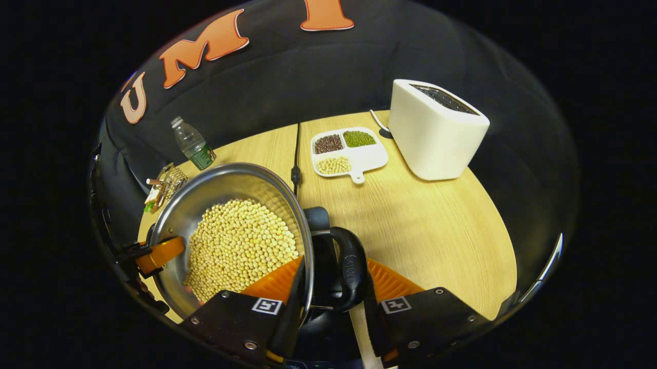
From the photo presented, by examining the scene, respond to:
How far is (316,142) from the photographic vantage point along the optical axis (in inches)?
13.53

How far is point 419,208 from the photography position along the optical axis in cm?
22.9

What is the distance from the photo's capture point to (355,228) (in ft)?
0.746

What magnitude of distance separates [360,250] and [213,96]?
52.3cm

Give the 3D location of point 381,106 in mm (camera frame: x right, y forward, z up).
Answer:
(162, 443, 293)

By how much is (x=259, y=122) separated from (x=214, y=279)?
1.541ft

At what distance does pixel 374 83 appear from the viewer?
36.5cm

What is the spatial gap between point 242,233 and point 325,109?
1.392 ft

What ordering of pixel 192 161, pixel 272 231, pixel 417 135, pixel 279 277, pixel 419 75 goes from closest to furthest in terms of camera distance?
1. pixel 279 277
2. pixel 272 231
3. pixel 417 135
4. pixel 192 161
5. pixel 419 75

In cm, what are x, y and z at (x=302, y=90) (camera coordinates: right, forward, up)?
(-7.3, 36.4, 29.6)

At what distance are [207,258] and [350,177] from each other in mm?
284

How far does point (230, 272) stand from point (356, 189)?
0.784 feet

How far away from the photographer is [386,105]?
1.446 feet

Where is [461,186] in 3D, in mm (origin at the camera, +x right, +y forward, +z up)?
(250, 237, 3)

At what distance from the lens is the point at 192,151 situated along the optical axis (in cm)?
25.6

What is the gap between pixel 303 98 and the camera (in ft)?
1.273

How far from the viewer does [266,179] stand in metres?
0.169

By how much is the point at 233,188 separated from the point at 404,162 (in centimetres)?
29.9

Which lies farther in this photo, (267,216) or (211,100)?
(211,100)

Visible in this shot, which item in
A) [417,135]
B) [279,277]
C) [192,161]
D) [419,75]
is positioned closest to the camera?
[279,277]

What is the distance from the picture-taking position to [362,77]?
1.133 feet

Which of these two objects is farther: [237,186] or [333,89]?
[333,89]
